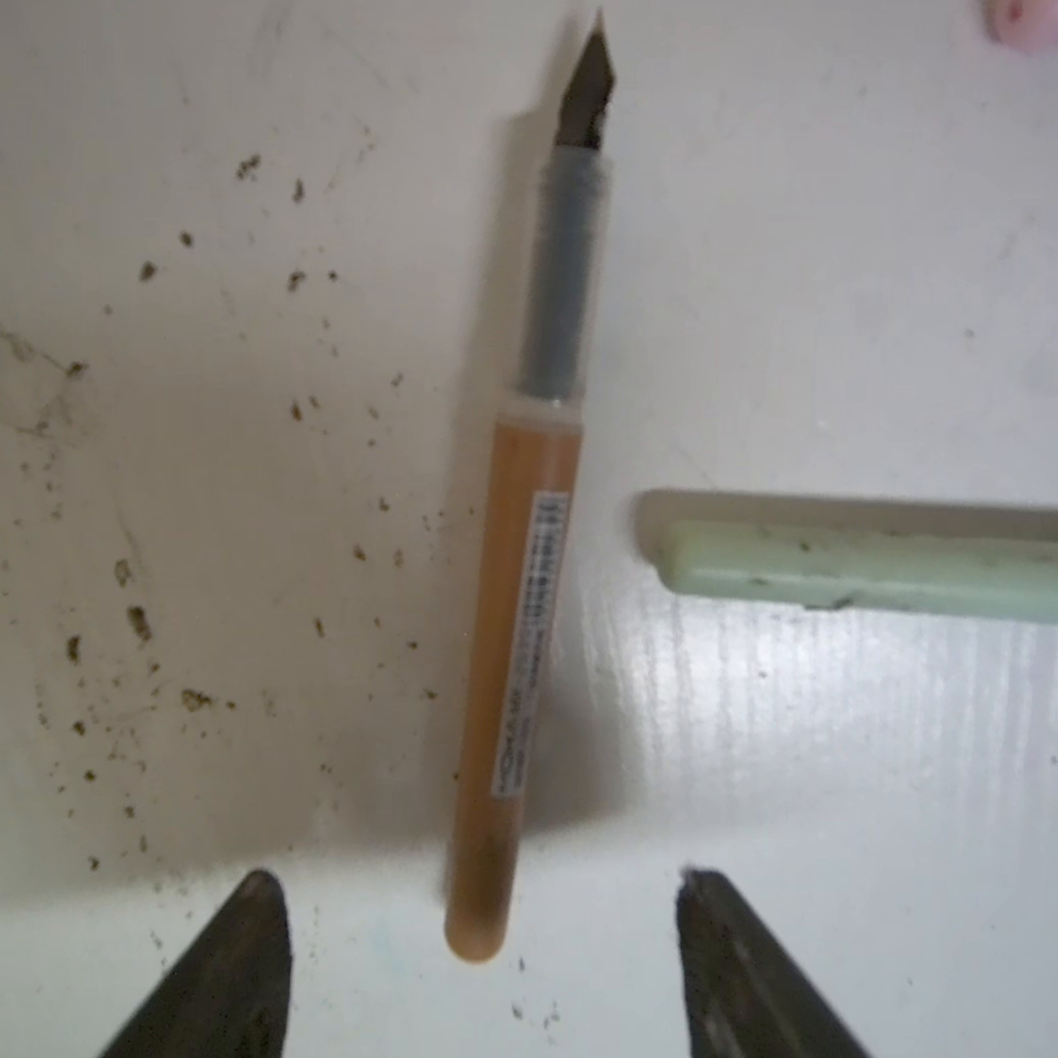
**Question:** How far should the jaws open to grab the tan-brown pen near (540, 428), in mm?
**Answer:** The tan-brown pen near (540, 428): about 11mm.

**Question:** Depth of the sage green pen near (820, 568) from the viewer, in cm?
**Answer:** It's about 9.4cm away.

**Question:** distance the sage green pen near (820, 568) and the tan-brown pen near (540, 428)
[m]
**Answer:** Looks like 0.043m.

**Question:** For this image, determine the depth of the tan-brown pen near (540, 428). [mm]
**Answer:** Estimated at 88mm.

